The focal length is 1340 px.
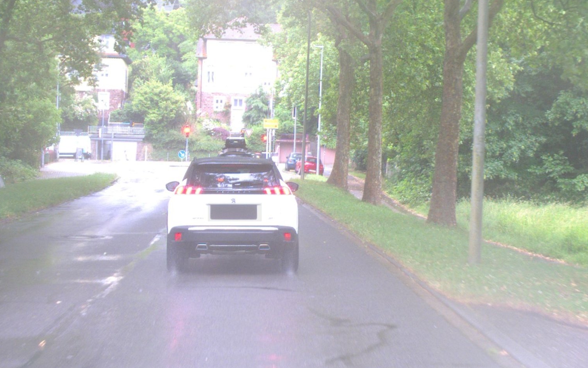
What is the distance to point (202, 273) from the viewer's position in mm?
17030

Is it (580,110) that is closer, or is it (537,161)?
(580,110)

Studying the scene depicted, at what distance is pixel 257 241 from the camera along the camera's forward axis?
16878mm

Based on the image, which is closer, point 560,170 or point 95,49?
point 95,49

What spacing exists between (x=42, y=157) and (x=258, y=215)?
60708mm

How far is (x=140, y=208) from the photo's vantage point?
55.3 feet

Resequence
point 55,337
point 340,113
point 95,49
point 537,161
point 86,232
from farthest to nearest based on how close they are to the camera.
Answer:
point 537,161 > point 340,113 > point 95,49 > point 86,232 > point 55,337

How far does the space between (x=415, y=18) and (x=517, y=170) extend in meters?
22.6

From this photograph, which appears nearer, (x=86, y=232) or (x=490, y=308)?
(x=490, y=308)

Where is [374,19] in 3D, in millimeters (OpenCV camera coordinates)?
(3160, -6370, 52299)

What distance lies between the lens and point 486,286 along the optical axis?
1510 cm

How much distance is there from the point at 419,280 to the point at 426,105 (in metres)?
47.8

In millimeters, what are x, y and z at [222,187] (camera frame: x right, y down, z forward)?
(-906, 47, 16883)

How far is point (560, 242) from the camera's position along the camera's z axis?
4325cm

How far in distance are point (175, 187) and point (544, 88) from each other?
50.4 meters

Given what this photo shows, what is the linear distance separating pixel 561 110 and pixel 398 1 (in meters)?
20.8

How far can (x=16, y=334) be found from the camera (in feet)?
37.7

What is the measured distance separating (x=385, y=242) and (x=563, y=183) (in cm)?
4916

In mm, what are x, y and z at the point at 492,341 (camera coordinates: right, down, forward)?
(1699, 1338, 11459)

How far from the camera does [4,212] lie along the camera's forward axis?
2957 cm

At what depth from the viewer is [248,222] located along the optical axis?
1685cm

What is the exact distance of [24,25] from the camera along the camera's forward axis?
5346cm

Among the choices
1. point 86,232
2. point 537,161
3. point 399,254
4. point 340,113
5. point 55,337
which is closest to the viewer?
point 55,337
